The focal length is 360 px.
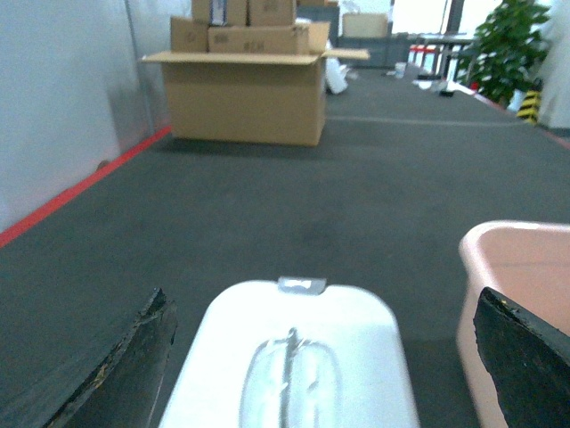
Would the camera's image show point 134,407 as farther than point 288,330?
No

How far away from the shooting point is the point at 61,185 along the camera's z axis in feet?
2.700

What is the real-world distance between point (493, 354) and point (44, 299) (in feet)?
1.923

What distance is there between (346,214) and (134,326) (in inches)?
25.97

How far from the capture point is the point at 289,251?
2.000 feet

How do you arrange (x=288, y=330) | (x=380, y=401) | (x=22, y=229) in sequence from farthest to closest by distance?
1. (x=22, y=229)
2. (x=288, y=330)
3. (x=380, y=401)

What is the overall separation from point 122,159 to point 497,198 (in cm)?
97.5

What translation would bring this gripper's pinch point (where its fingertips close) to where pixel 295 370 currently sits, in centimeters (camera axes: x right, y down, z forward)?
(-0.4, 14.2, 29.2)

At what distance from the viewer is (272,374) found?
38.7 cm

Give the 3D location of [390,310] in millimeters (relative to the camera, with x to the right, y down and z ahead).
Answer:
(135, 122, 483)

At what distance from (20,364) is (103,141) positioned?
69.9 cm

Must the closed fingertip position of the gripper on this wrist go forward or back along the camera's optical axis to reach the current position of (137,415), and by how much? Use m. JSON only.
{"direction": "back", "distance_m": 0.019}

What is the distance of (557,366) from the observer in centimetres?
7.3

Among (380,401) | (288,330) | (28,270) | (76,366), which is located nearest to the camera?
(76,366)

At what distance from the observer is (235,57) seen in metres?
0.955

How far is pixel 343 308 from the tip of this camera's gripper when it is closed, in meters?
0.385

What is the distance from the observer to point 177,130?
1147 millimetres

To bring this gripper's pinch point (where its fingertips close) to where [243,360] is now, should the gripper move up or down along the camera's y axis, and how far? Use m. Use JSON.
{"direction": "down", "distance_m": 0.135}

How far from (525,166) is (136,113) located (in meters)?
1.157

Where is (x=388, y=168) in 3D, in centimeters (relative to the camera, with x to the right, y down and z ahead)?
(26.0, -14.1, 94.7)

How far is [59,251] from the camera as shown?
24.18 inches

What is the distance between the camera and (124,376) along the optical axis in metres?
0.073

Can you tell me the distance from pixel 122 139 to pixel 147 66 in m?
0.293

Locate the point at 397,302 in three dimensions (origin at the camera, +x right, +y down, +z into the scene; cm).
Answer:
(14.9, 11.4, 49.8)

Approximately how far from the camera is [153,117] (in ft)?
4.018

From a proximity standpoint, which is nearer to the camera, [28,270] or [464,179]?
[28,270]

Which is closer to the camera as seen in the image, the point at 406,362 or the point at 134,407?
the point at 134,407
